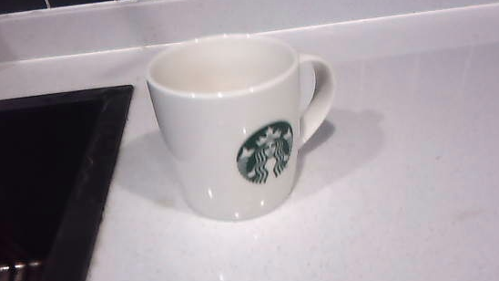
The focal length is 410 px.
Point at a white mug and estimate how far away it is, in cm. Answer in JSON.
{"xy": [234, 115], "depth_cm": 20.8}
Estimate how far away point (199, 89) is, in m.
0.279
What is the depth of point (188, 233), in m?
0.255
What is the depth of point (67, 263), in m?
0.236
